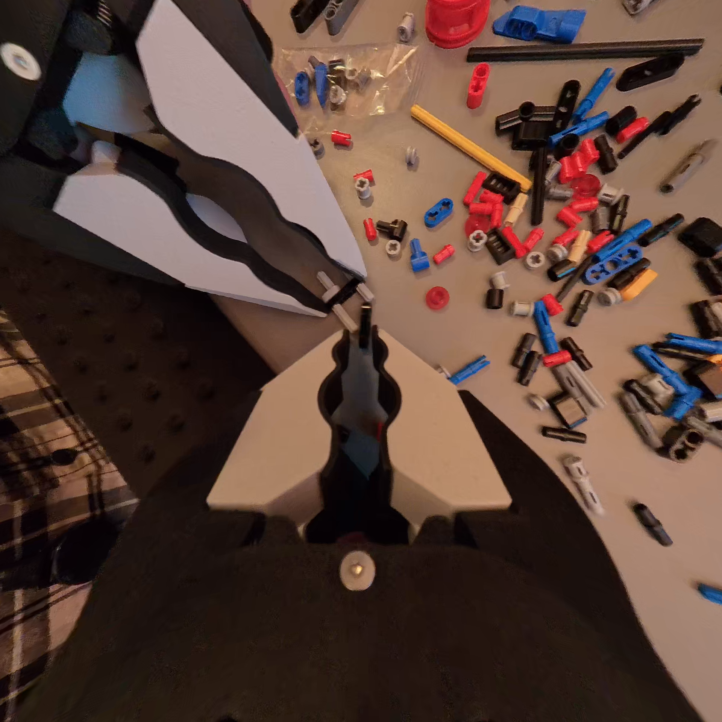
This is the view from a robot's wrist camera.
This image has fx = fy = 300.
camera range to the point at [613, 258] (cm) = 13.2
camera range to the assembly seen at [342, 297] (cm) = 15.7
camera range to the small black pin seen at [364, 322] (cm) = 15.2
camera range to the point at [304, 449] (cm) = 7.5
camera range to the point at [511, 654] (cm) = 4.1
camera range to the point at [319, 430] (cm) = 8.0
